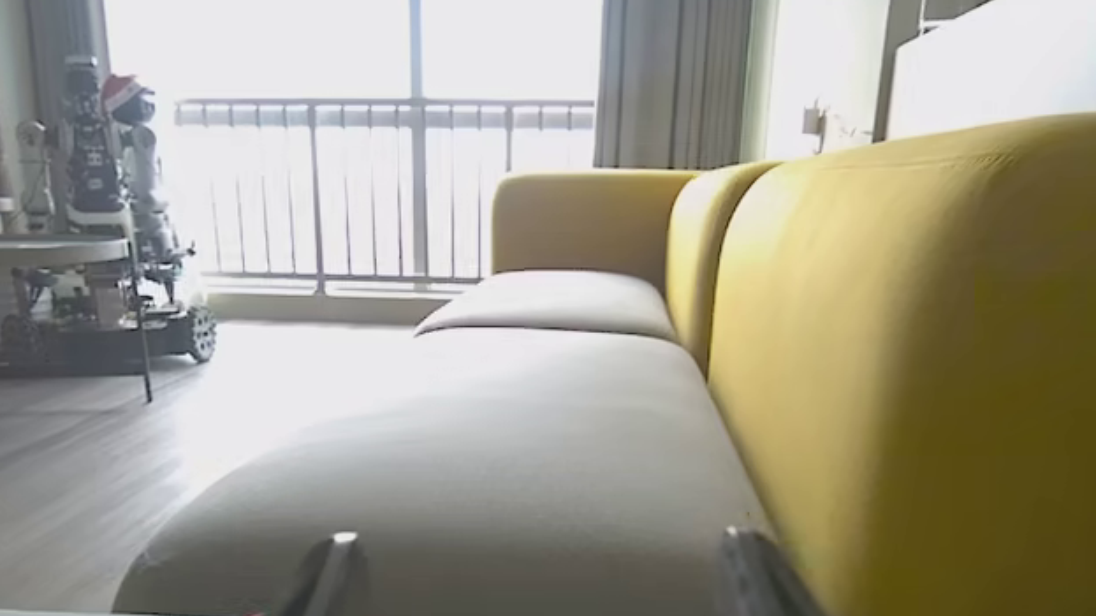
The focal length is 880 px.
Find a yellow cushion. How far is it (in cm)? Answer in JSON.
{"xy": [1059, 310], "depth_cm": 49.9}
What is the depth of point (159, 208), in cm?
281.4
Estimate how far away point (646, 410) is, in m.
1.043
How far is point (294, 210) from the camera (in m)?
3.726
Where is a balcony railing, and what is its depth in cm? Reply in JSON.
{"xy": [333, 190], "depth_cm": 368.7}
